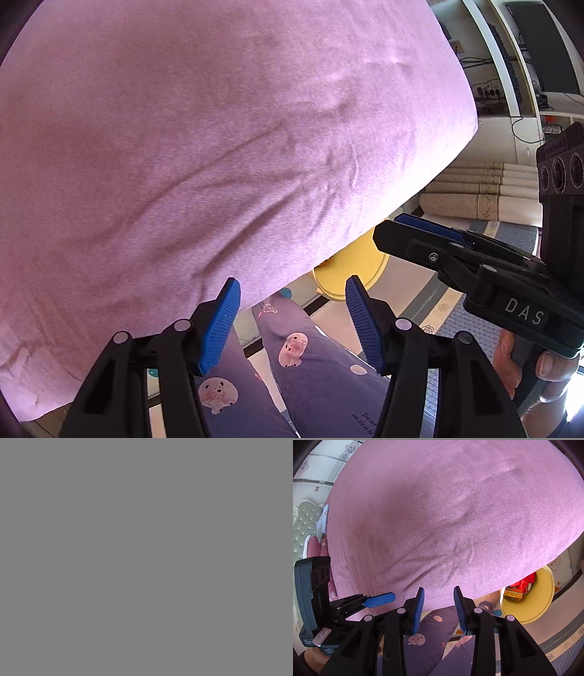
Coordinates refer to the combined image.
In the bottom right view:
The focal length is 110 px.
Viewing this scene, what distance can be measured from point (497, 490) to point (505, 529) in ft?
0.243

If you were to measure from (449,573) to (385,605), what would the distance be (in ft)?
0.749

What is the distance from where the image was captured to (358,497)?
0.349m

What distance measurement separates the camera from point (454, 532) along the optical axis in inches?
7.37

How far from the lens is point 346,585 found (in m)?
0.453

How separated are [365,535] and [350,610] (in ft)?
0.923

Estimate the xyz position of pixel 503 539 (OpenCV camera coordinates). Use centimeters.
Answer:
(10.4, -3.5, 15.3)

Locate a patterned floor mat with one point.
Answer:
(556,641)

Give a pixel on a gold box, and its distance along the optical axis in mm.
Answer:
(513, 594), 496 mm

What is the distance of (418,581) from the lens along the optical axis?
219 mm

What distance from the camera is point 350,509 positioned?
0.382 m

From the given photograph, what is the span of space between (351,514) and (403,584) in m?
0.457

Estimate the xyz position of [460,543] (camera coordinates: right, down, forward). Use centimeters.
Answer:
(3.8, -3.2, 18.4)

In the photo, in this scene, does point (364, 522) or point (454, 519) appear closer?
point (454, 519)

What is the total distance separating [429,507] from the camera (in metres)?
0.205

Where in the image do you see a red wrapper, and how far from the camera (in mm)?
(525,581), 461 mm

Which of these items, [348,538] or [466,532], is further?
[348,538]

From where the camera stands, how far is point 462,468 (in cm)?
16.6

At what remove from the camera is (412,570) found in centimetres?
23.0

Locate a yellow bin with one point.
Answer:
(536, 603)

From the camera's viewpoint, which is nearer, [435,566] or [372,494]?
[435,566]
